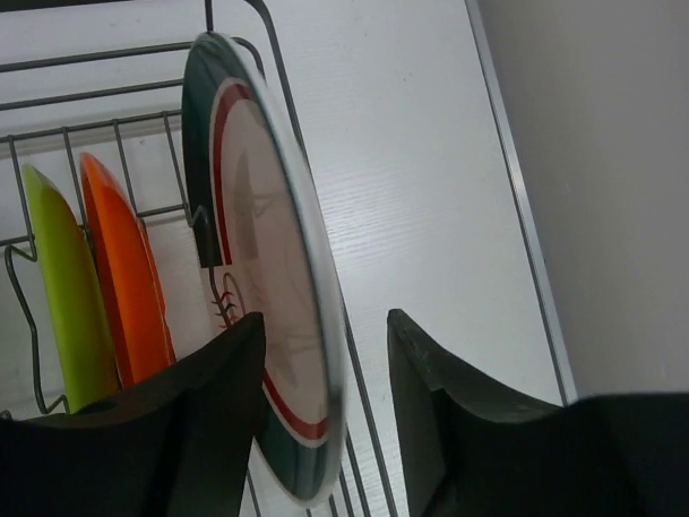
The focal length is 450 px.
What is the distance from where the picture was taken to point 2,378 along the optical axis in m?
0.271

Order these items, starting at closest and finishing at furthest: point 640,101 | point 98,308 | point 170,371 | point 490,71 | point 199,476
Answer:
1. point 199,476
2. point 170,371
3. point 98,308
4. point 640,101
5. point 490,71

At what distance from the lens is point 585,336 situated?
372 millimetres

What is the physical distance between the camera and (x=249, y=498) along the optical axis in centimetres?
10.7

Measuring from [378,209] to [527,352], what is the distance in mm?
161

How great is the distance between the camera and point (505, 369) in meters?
0.341

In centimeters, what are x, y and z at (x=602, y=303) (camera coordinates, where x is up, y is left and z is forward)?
(-3.7, -20.9, 36.1)

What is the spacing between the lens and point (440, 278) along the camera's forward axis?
13.23 inches

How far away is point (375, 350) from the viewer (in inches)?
12.64

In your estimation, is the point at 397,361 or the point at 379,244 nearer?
the point at 397,361

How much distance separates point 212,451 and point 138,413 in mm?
16

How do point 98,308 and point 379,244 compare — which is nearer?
point 98,308

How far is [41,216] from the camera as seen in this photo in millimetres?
166

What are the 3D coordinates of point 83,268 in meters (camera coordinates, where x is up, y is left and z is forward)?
(-0.004, 0.100, 0.169)

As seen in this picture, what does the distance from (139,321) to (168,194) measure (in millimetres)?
161

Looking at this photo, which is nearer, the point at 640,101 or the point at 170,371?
the point at 170,371

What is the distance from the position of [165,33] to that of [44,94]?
90 mm

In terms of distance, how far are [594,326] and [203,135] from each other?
33.6 cm

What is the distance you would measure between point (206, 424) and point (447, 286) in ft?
0.924

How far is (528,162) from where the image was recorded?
0.388 metres

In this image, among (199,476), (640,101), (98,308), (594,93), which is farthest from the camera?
(594,93)

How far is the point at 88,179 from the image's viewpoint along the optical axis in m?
0.182

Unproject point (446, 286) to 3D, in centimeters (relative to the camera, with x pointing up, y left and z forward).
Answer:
(-2.1, -7.6, 33.6)
